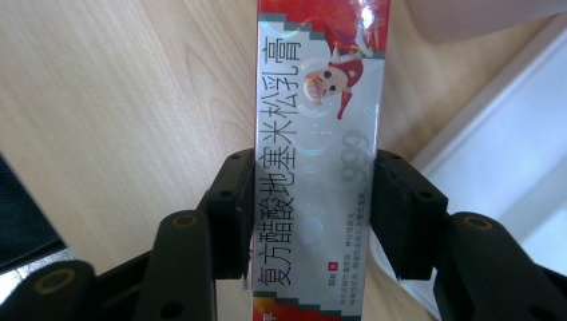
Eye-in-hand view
Input: Taking depth into account, what's the distance between the spot at pixel 344,154 and the spot at pixel 433,162? I need it in centimetres. Roughly is fine. Number only.
Output: 12
Input: Give me the range from the camera to the spot at pixel 269,114. I need it in centimetres. Roughly is fine. Number only.
Output: 9
Input: 20 centimetres — is the spot at pixel 313,114 closer than that to the camera? Return a boolean.
Output: True
Input: which of the long narrow carton at 317,154 and the spot at pixel 530,82 does the camera see from farther away
Output: spot at pixel 530,82
Input: Is the distance from the camera to the spot at pixel 433,162 smaller than the distance from the camera to the spot at pixel 344,154? Return a boolean.
Output: False
